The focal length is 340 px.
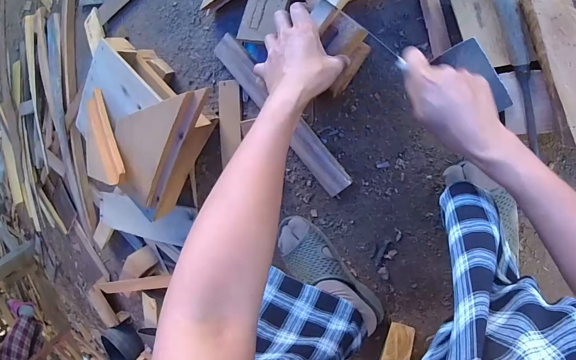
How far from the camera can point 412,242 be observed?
0.491 m

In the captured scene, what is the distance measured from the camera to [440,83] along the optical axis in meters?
0.297

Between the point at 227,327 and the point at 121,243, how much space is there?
0.796 m

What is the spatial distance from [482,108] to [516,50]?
0.351 feet

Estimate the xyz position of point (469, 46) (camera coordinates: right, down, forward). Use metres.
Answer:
(0.208, -0.171, 0.345)

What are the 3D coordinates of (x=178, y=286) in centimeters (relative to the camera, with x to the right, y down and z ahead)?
(-7.5, 6.6, 20.7)

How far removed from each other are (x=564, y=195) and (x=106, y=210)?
0.900 m

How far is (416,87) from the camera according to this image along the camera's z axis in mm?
315

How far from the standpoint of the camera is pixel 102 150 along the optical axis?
49.7 cm

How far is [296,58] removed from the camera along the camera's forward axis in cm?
33.5

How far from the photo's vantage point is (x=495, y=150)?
0.869 feet

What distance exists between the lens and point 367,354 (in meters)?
0.591

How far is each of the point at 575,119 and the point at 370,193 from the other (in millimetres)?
313

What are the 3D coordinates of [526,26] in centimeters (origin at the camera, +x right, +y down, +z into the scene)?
(26.8, -19.9, 30.1)

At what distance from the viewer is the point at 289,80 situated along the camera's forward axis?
12.57 inches

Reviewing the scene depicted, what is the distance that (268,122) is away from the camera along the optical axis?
0.283 m
